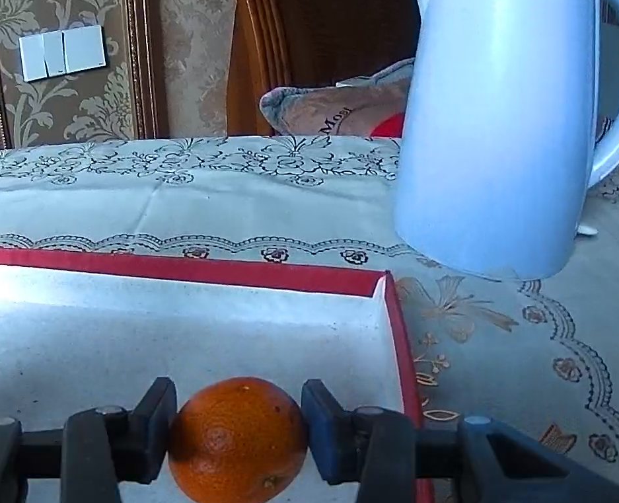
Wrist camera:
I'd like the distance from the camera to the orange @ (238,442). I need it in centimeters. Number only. 11.1
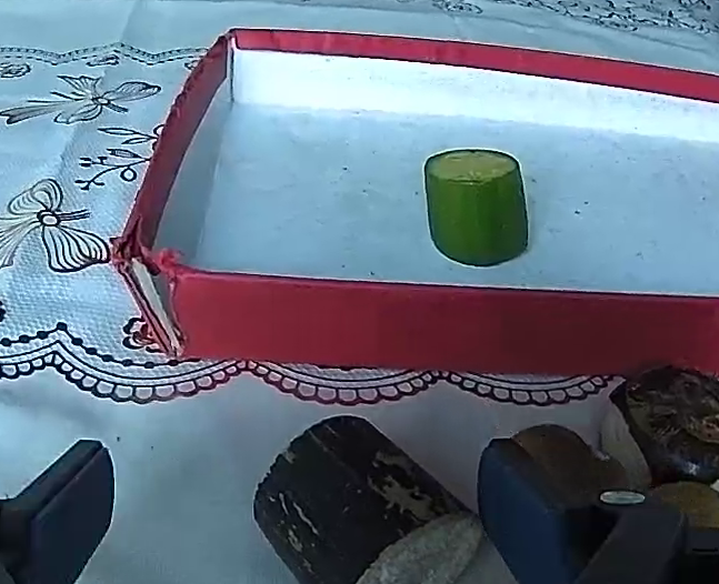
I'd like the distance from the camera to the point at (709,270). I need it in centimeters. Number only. 28.6
